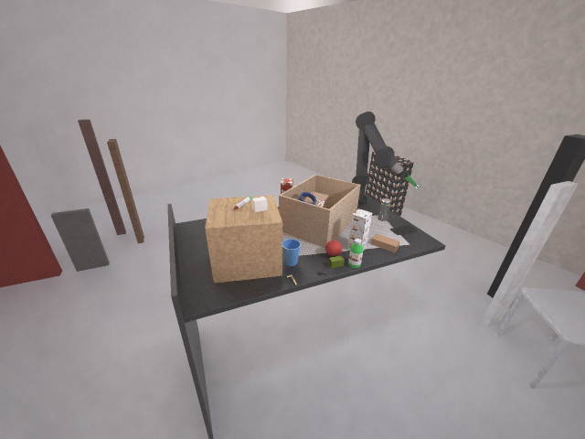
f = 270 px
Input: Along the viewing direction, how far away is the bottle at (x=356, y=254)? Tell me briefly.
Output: About 125 centimetres.
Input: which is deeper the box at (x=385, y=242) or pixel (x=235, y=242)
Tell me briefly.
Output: The box at (x=385, y=242) is more distant.
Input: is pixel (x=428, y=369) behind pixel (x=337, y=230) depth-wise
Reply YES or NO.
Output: YES.
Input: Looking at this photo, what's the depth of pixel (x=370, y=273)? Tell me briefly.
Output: Maybe 267 centimetres.
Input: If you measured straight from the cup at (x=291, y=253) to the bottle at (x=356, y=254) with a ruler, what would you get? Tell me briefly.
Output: Best guess: 29 centimetres.
